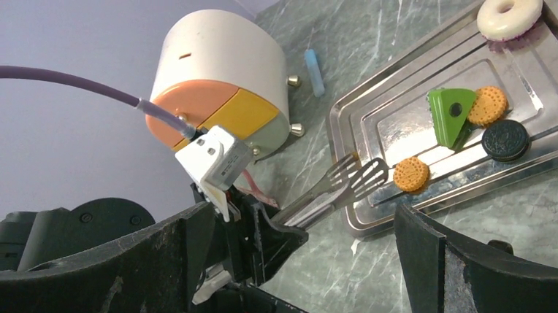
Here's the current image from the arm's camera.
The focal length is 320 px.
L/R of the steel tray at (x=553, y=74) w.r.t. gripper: right
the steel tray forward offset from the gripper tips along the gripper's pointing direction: 9.0 inches
